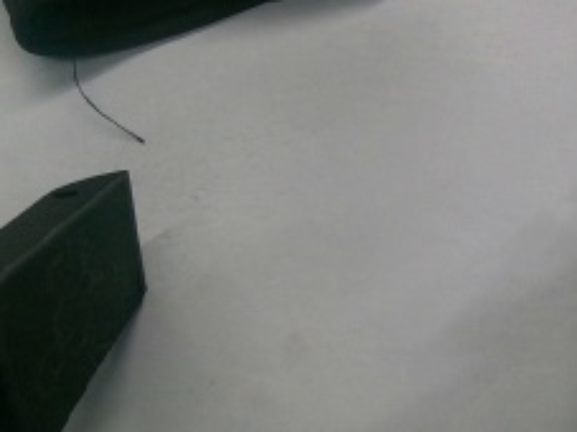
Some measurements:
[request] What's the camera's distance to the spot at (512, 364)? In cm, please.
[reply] It's 9.1 centimeters away.
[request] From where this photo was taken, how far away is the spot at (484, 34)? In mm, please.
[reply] Depth: 126 millimeters.
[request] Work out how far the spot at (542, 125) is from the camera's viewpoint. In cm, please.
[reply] About 11.3 centimeters from the camera.
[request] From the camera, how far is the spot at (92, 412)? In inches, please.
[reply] I'd estimate 3.7 inches.
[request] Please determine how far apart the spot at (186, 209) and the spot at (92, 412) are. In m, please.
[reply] About 0.039 meters.
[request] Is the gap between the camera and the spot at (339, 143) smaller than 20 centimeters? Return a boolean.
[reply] true
